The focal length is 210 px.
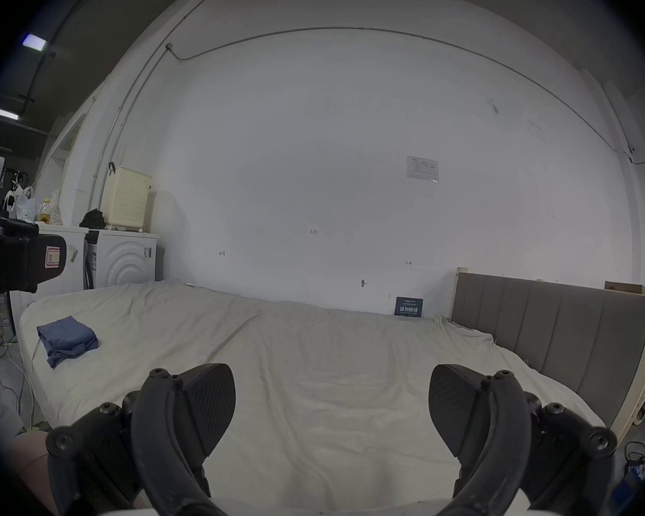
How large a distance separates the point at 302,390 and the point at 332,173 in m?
1.246

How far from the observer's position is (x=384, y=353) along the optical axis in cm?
64.8

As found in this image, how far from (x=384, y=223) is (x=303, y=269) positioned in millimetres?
580

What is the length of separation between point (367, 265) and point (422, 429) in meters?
1.040

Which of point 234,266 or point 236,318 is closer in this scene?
point 236,318

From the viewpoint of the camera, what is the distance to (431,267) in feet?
4.050

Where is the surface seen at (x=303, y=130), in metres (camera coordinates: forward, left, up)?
(1.356, 0.144, 0.909)

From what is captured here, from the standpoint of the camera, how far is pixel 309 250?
133.6cm

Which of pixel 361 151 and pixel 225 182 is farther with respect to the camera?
pixel 225 182

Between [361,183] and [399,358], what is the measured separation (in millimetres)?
1060

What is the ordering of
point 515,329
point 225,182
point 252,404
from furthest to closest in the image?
point 225,182 > point 515,329 > point 252,404

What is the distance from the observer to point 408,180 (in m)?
1.262

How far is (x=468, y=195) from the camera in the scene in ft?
3.955

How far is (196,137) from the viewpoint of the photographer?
1483 millimetres

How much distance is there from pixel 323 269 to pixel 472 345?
92.2 cm

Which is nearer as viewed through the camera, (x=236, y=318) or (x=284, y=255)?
(x=236, y=318)

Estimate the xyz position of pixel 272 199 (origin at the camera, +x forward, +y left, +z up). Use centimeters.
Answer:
(137.4, 33.1, 39.4)

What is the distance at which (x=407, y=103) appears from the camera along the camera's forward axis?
49.71 inches

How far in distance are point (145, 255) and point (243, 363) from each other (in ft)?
4.523

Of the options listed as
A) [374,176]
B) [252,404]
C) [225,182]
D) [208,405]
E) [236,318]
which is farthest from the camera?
[225,182]

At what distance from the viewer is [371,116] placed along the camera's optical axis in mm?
1295

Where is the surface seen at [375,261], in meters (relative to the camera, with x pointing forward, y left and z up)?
(1.282, -0.323, -0.021)

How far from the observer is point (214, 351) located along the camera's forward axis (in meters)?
0.516
